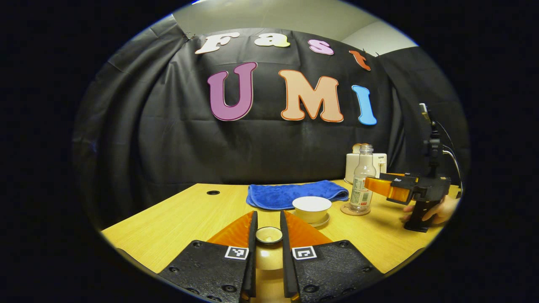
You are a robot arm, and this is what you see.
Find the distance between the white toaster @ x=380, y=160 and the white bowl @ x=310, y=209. Approx. 407 mm
